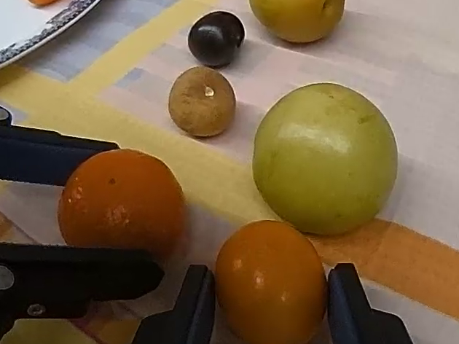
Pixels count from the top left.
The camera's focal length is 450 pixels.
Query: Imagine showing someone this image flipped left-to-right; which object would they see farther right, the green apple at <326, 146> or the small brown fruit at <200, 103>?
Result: the small brown fruit
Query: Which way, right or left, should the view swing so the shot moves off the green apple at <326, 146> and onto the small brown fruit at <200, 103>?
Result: left
